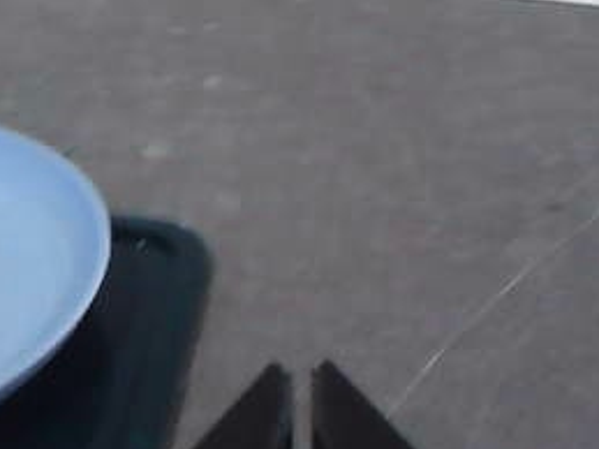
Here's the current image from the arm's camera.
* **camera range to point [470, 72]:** 60.9 centimetres
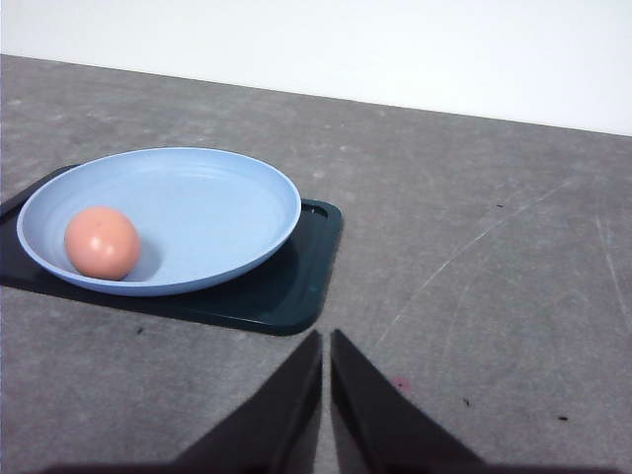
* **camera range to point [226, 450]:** 6.8 centimetres
